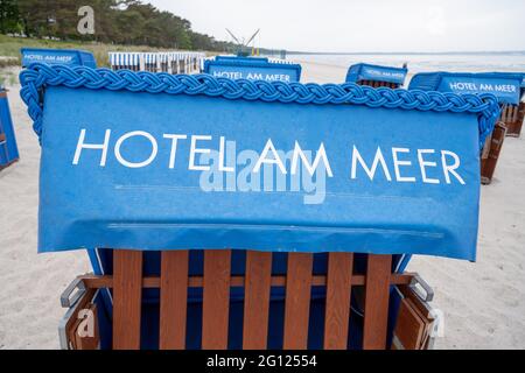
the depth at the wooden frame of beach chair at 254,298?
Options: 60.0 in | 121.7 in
60.0 in
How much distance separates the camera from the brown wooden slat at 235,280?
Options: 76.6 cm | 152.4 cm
152.4 cm
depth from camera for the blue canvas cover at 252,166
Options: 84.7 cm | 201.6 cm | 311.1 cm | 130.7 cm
130.7 cm
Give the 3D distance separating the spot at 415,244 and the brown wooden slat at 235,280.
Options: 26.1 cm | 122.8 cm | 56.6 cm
56.6 cm
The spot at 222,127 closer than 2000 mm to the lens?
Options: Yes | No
Yes
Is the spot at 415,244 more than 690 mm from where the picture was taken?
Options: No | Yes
Yes
